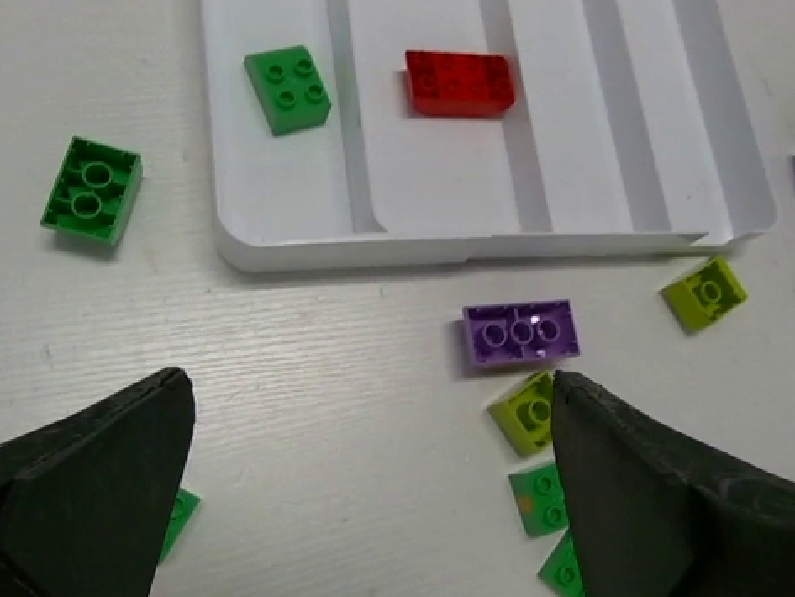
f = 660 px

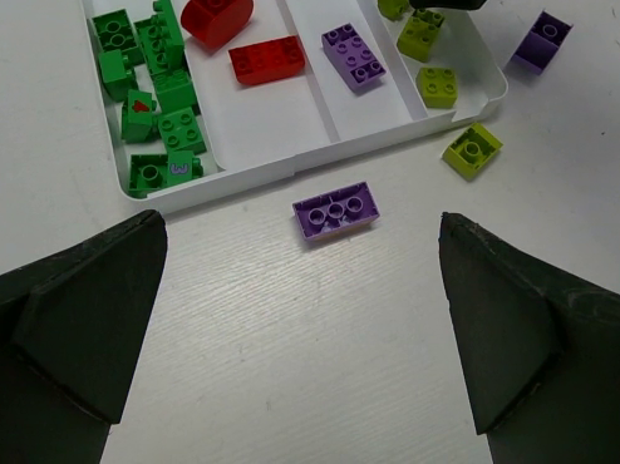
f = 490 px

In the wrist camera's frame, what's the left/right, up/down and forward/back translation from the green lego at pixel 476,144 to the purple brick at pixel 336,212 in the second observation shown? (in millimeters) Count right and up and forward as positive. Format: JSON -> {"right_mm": -121, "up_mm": -56, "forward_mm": -23}
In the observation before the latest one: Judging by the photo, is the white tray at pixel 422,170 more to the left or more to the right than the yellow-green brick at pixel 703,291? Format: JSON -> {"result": "left"}
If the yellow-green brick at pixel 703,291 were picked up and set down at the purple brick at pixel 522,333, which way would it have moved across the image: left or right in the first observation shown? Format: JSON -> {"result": "left"}
